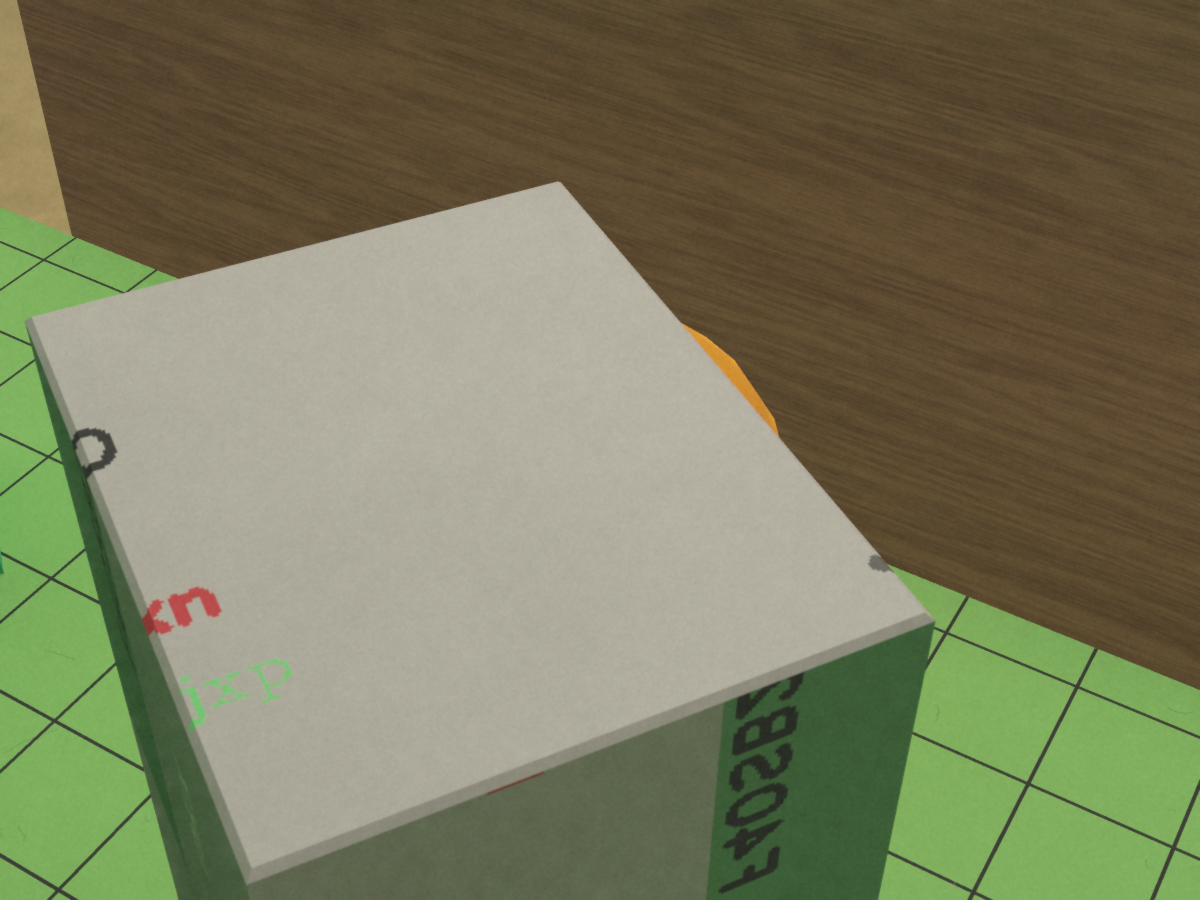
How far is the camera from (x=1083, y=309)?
18.01 inches

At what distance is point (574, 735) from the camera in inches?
5.99

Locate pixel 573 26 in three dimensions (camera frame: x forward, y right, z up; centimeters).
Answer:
(49.2, -0.8, 12.1)

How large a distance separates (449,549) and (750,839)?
4.2 cm

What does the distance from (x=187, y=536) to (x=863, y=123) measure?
1.065 feet

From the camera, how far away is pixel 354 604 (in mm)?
164

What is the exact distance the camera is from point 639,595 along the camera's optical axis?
0.541 feet

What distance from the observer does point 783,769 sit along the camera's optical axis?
0.551 feet

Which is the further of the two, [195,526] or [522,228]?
[522,228]

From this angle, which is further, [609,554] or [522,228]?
[522,228]

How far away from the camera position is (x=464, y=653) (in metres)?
0.159

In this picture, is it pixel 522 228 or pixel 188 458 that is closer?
pixel 188 458

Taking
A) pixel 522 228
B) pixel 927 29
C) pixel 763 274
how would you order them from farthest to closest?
1. pixel 763 274
2. pixel 927 29
3. pixel 522 228

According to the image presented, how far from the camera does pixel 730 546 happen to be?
6.69 inches

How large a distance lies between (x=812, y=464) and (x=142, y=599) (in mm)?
395

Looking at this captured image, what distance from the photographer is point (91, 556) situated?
21.3 cm

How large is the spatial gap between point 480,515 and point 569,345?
0.095 feet

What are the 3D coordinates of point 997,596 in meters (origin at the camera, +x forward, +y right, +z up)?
(0.534, 0.123, -0.046)

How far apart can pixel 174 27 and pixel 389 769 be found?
48.0cm

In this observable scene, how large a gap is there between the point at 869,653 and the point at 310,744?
0.052m

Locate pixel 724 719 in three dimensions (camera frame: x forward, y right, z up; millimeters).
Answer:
(158, 11, -25)

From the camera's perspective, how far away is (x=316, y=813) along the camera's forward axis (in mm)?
145

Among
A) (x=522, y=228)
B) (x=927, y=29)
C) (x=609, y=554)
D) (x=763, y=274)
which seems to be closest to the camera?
(x=609, y=554)
